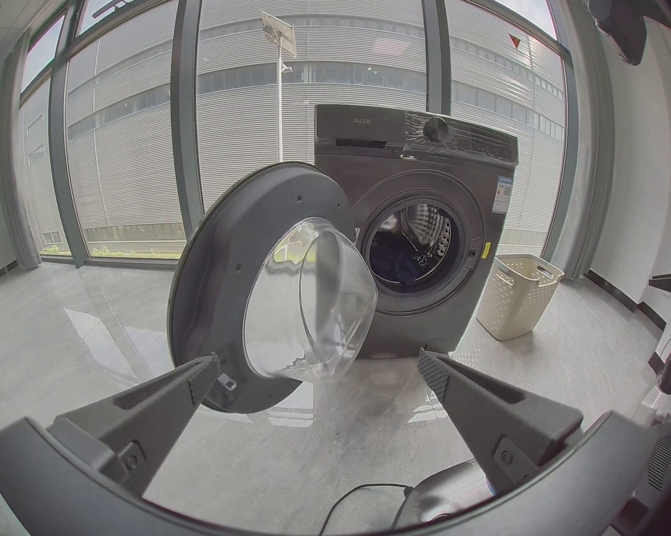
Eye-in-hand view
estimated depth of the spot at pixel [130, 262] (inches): 50
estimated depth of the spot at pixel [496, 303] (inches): 34
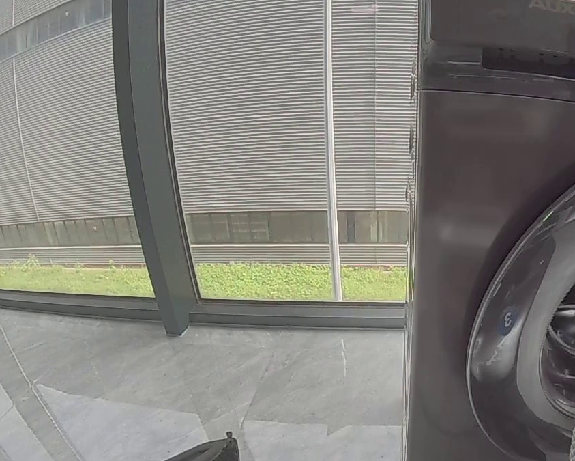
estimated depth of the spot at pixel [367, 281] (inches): 46
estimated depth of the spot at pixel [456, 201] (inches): 12
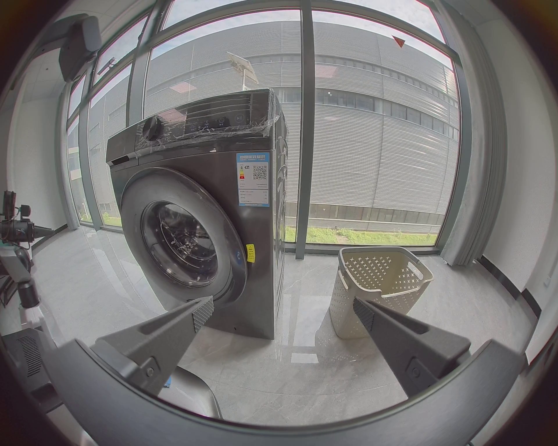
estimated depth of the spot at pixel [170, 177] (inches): 12
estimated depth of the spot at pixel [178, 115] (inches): 10
